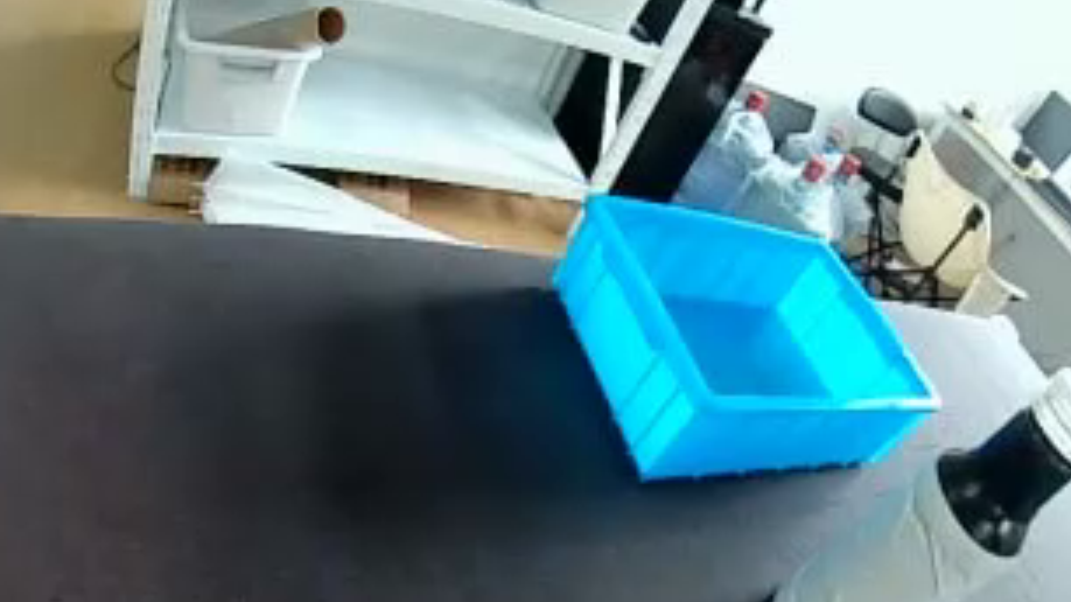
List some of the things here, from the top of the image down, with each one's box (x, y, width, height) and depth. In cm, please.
1. cardboard tube: [214, 7, 132, 42]; 128.9 cm
2. white plastic bin: [164, 21, 158, 115]; 132.7 cm
3. white metal shelf: [158, 52, 430, 151]; 165.9 cm
4. white bottle: [672, 91, 102, 123]; 202.0 cm
5. blue plastic bin: [553, 196, 385, 284]; 51.2 cm

